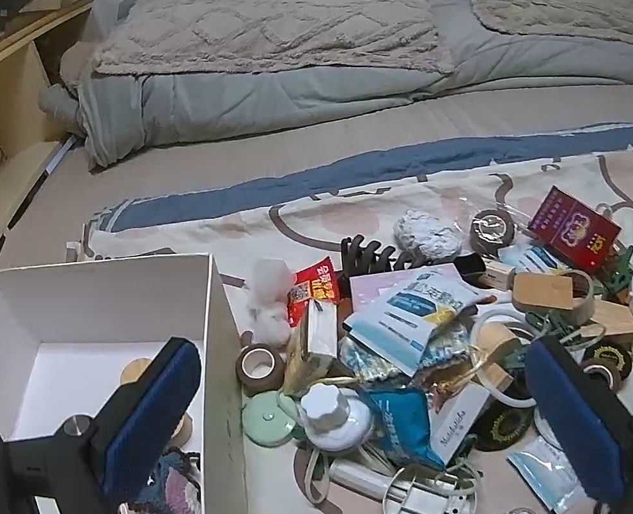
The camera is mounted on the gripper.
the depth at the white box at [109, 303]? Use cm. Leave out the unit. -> 30.9
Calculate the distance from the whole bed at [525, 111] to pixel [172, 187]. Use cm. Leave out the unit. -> 57.4
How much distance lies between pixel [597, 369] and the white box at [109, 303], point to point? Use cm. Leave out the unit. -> 39.9
